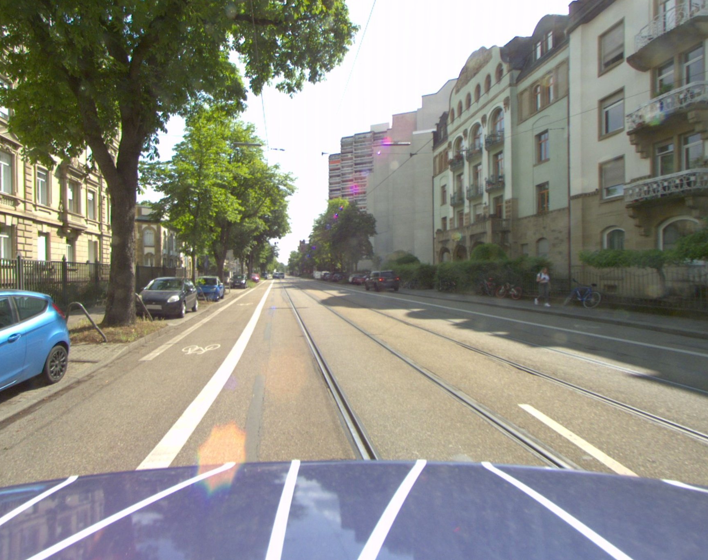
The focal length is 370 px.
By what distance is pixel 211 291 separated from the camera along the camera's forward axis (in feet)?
65.6

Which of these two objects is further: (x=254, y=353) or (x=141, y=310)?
(x=141, y=310)

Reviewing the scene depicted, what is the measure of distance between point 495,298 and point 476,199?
16.0 m

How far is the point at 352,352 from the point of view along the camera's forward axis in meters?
7.79

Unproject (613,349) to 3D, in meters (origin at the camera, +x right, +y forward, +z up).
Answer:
(5.32, 8.80, -1.45)

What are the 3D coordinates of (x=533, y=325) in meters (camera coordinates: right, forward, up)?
(5.38, 12.52, -1.38)

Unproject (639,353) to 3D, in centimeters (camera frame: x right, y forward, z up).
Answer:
(563, 854, -147)

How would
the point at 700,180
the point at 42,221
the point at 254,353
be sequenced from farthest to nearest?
the point at 42,221
the point at 700,180
the point at 254,353

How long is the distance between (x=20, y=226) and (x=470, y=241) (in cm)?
3098

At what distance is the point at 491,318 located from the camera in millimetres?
13858

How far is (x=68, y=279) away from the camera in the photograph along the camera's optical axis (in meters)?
13.2

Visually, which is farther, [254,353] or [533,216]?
[533,216]

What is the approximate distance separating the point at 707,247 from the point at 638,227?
26.6 ft

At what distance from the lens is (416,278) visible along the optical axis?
32797mm

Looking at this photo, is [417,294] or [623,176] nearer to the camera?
[623,176]

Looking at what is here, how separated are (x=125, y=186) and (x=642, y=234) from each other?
22178mm

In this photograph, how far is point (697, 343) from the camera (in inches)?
399

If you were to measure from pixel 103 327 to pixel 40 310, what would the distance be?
408 cm

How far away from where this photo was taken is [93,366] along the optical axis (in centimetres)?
636

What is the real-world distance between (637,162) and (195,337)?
22014 millimetres

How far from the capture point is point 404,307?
1747 cm

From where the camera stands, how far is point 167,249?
44431 millimetres

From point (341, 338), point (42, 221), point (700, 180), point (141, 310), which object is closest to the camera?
point (341, 338)
